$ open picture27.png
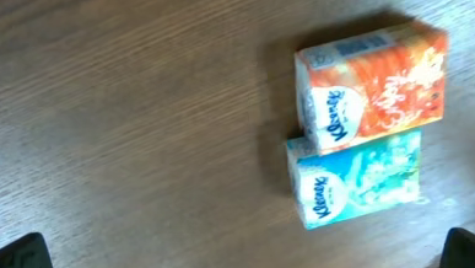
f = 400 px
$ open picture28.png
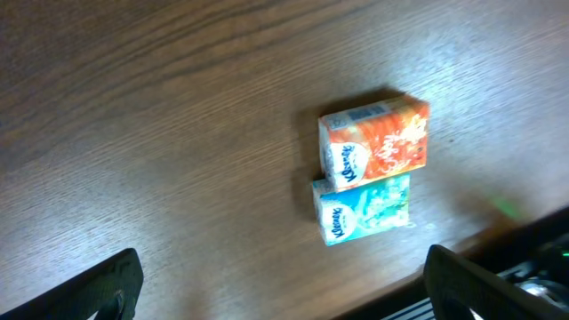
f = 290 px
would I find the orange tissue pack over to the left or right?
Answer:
Right.
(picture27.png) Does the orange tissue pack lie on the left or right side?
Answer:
Right.
